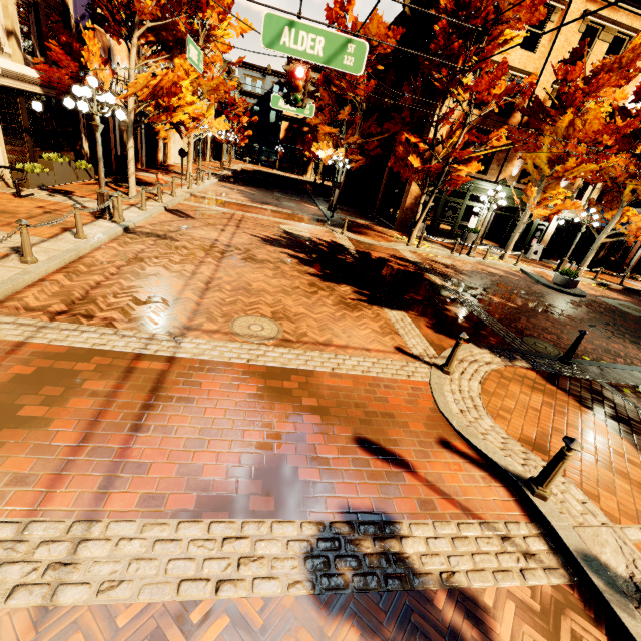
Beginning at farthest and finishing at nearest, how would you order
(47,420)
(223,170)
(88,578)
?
(223,170), (47,420), (88,578)

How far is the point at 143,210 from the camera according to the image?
11891 mm

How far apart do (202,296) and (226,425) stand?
3.79 metres

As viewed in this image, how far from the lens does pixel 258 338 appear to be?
5988mm

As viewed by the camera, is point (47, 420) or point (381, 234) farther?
point (381, 234)

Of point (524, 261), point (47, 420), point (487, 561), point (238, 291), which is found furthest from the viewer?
point (524, 261)

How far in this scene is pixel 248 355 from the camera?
5.45 metres

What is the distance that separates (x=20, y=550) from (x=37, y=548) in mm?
109

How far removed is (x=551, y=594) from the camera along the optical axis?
3.04 m

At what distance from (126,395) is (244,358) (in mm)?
1768

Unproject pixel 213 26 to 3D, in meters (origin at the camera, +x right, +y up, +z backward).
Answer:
(-6.02, 16.60, -18.09)

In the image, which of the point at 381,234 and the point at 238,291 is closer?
the point at 238,291

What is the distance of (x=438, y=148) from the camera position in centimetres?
1836

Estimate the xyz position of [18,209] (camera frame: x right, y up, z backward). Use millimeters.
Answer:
(-8715, 3194, -9250)

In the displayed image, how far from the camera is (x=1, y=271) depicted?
593 centimetres

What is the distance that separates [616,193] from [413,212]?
36.9ft

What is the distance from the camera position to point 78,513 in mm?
2818

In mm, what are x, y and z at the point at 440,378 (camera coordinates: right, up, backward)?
(2230, -1073, -5973)

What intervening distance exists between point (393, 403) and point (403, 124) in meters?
15.6

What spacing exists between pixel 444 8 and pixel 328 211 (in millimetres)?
11155

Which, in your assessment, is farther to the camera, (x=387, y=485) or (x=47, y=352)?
(x=47, y=352)

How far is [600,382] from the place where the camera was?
7027mm

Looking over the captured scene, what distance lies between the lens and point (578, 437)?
16.8 ft
